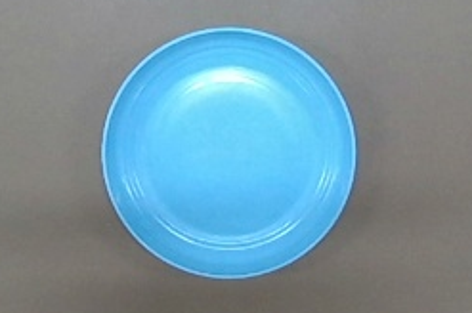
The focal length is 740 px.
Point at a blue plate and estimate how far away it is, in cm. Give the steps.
Pixel: (230, 134)
Edge pixels: (102, 153), (354, 153)
Size in the image = 354 - 102 = 252 px
Physical size ≈ 19.8 cm
Distance from the camera = focal length · physical size / size in the image = 740 · 19.8 / 252 = 58.1 cm
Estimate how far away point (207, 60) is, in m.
0.59
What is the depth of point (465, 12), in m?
0.59
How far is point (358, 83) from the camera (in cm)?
59.9
